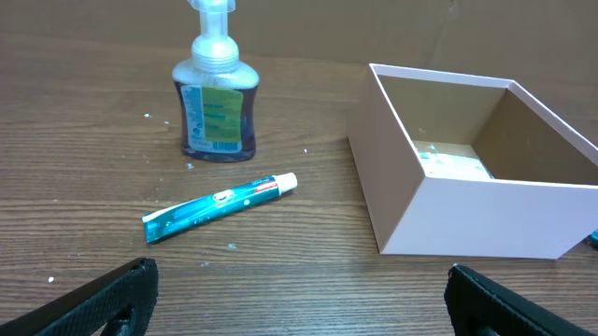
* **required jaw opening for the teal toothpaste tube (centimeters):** 2.2
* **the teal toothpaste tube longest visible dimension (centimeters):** 14.5
